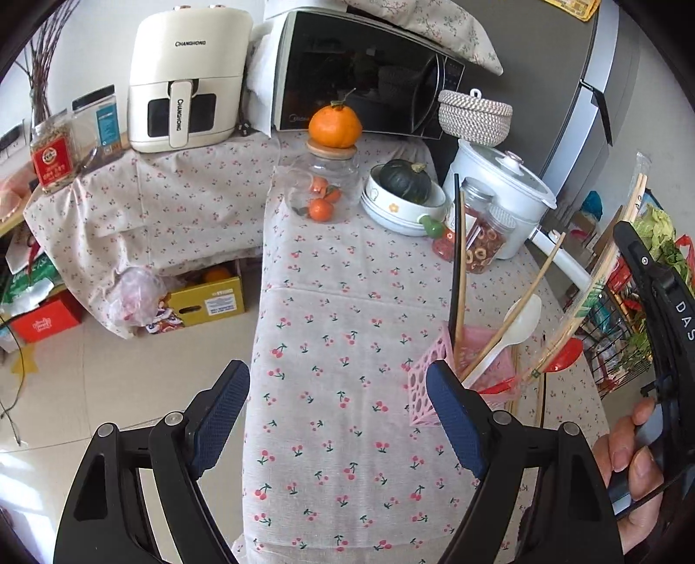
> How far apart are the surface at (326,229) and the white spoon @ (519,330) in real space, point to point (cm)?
Around 32.8 cm.
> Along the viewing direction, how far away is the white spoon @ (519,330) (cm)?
Estimated at 21.5 cm.
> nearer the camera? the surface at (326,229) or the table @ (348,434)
The table @ (348,434), it seems.
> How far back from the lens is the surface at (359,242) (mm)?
Depth: 434 mm.
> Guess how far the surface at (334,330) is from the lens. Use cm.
31.8 cm or so.
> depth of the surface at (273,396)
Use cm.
25.4 cm from the camera.
